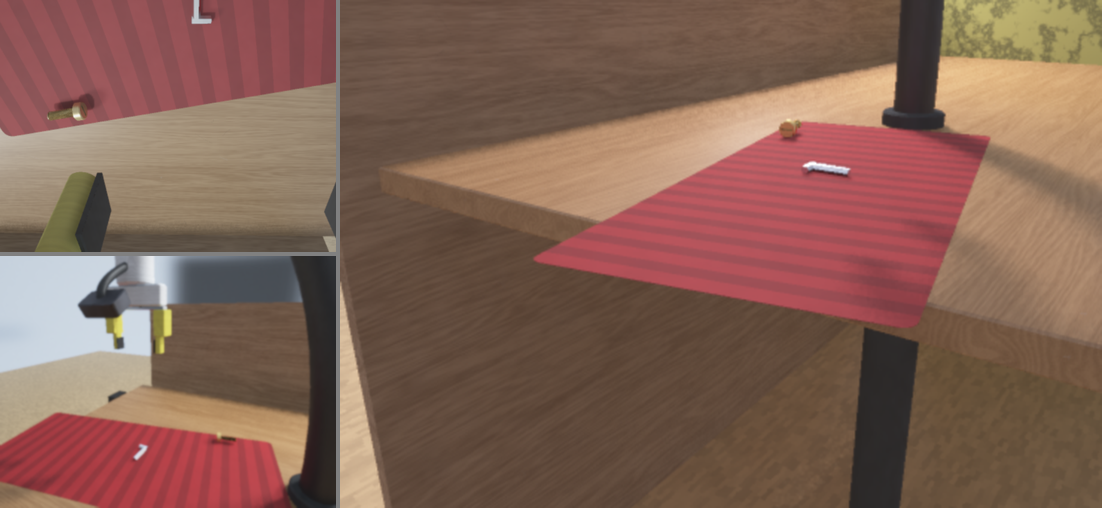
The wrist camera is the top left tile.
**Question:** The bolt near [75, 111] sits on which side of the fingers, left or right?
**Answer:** left

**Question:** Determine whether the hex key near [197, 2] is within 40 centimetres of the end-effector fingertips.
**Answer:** Yes

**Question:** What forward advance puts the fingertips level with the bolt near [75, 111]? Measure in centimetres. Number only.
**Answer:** 21.6

